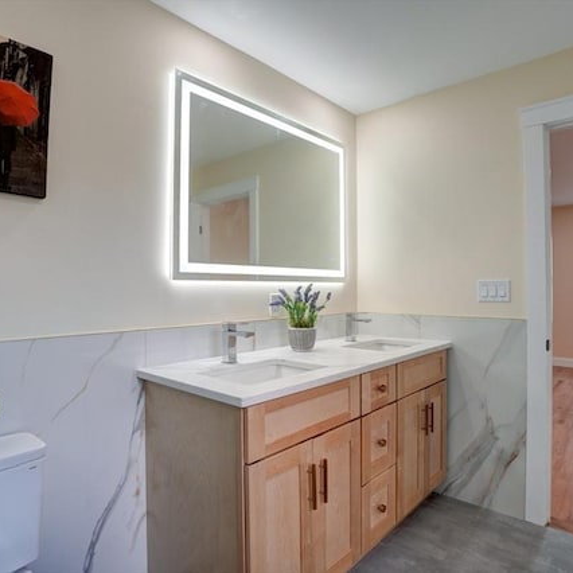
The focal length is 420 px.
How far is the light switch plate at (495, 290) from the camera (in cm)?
224.2
